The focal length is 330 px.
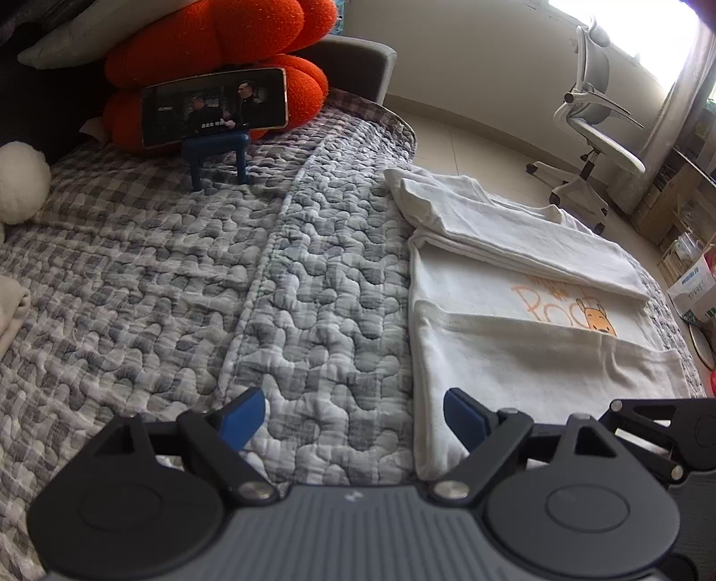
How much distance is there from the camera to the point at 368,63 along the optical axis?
1.668ft

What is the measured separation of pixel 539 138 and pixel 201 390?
7.850ft

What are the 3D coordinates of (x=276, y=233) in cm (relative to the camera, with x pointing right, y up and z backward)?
(-6.6, 7.2, -28.1)

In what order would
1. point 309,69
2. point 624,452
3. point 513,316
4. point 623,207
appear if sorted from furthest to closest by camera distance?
point 623,207, point 309,69, point 513,316, point 624,452

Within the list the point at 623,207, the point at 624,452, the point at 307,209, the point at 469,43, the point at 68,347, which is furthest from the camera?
the point at 623,207

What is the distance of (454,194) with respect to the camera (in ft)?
1.106

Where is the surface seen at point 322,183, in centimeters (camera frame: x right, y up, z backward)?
(-3.2, 13.6, -32.7)

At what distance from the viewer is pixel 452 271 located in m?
0.279

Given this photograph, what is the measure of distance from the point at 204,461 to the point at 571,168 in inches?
101.35

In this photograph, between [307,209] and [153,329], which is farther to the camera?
[307,209]

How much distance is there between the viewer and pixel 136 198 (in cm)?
29.6

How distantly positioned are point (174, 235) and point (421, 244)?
22.7cm

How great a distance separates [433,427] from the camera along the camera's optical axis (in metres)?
0.173

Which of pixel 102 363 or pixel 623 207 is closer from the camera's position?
pixel 102 363

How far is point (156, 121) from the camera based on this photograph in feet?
0.883

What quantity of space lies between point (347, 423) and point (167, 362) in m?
0.129

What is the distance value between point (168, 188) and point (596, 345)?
1.500ft

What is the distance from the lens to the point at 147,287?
238mm

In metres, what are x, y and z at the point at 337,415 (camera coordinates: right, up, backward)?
(-0.009, -0.058, -0.188)

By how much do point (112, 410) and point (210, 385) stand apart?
75mm

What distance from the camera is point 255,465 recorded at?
16.3 centimetres

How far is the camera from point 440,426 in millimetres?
173

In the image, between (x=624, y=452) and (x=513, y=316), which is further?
(x=513, y=316)
